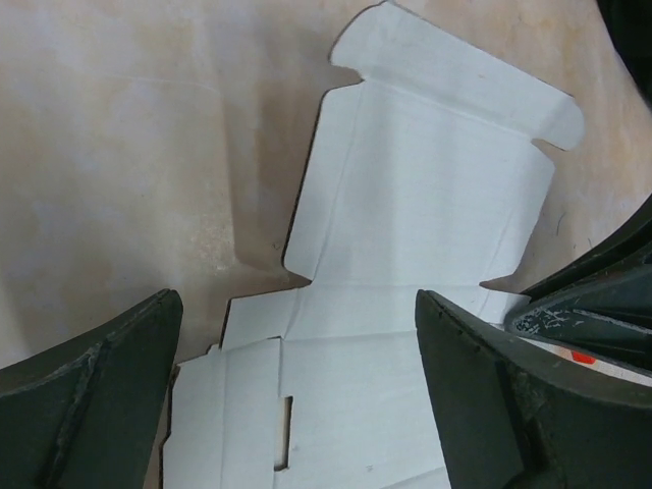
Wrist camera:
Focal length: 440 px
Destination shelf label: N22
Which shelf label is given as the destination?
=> The destination shelf label is N22.
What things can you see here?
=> I can see an opened white cardboard box, a tan surface, dark gripper fingers and a small red spot at the right.
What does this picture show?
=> It shows dark gripper fingers over an opened white cardboard box on a tan surface.
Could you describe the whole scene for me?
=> A white cardboard box lies opened out on a tan, mottled surface, with its flaps and fold lines visible. Two dark gripper fingers reach in from the bottom of the view, and another dark gripper-like object touches the cardboard at the right.
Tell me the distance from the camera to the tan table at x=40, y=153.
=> 12.6 centimeters
